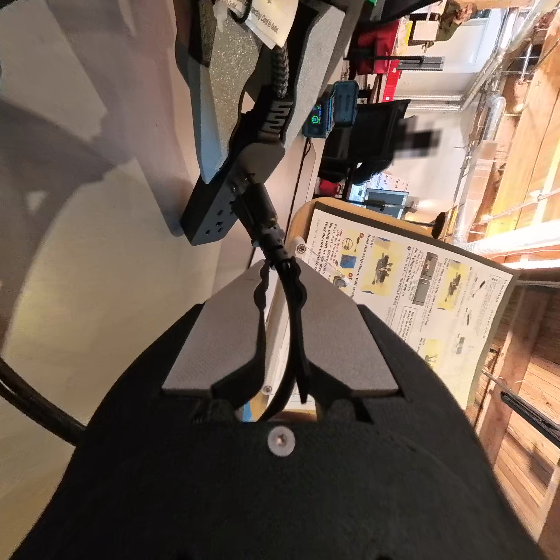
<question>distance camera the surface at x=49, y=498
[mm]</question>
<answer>163</answer>
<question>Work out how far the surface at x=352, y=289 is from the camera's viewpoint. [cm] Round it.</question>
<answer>34</answer>
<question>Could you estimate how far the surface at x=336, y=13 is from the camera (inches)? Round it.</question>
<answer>5</answer>
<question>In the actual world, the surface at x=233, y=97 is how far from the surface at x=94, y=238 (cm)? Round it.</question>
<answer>12</answer>
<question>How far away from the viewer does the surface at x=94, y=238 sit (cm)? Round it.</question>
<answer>15</answer>
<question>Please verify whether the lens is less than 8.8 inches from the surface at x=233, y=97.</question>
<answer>yes</answer>
